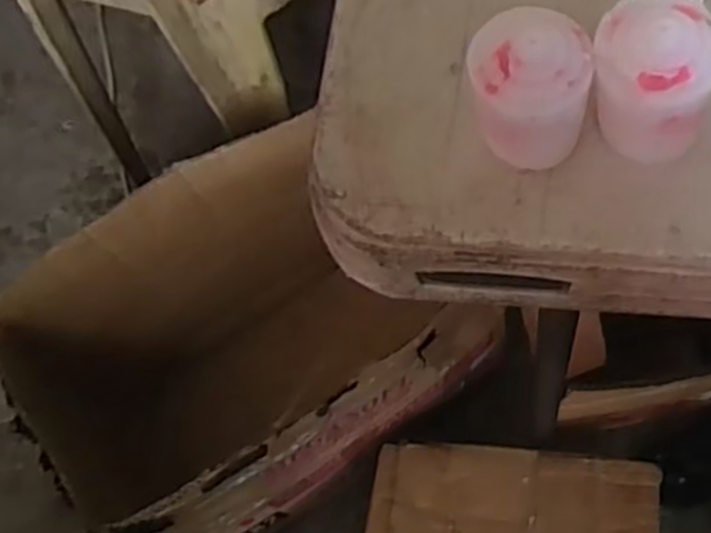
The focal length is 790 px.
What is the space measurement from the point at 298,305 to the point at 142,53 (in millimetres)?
459

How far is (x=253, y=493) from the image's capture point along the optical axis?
80.3cm

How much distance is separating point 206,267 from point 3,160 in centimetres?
47.1

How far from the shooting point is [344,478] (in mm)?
1008

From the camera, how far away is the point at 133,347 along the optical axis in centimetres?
97.7

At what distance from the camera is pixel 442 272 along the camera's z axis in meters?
0.283

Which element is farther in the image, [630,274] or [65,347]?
[65,347]

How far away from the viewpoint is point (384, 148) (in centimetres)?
28.8

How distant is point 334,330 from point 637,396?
544 millimetres

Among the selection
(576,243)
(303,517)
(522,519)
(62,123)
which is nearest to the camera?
(576,243)

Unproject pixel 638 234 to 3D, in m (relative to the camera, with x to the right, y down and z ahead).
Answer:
(0.095, -0.011, 0.255)

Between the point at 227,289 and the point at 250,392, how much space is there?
195 millimetres

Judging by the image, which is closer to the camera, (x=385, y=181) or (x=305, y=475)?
(x=385, y=181)

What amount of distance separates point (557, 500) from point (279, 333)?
50.8 centimetres

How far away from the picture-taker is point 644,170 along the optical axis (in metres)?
0.261

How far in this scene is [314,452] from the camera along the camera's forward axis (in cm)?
79.8

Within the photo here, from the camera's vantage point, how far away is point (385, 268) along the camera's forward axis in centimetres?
29.1

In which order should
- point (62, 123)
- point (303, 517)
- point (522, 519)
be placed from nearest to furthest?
1. point (522, 519)
2. point (303, 517)
3. point (62, 123)

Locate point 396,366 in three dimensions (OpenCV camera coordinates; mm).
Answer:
(41, 94, 743)

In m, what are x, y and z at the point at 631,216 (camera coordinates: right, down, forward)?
(0.093, -0.017, 0.257)

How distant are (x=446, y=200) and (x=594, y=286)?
0.060m

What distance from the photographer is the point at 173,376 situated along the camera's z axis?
3.459ft

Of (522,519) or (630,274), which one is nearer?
(630,274)
